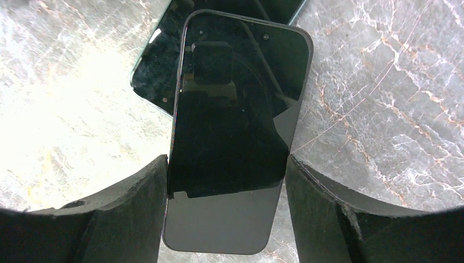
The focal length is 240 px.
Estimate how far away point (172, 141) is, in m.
0.136
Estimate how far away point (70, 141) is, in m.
0.175
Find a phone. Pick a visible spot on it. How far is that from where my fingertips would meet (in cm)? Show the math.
Where the fingertips would meet: at (228, 159), depth ≈ 15.0 cm
Phone: at (247, 55), depth ≈ 12.9 cm
Ahead = object depth − fingertip depth = 12.9 − 15.0 = -2.1 cm
Right of the fingertips ≈ 1.0 cm
Down from the fingertips ≈ -5.9 cm
Straight-line distance = √(ahead² + right² + down²) = √((-2.1)² + 1.0² + (-5.9)²) = 6.3 cm
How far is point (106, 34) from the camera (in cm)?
15.9
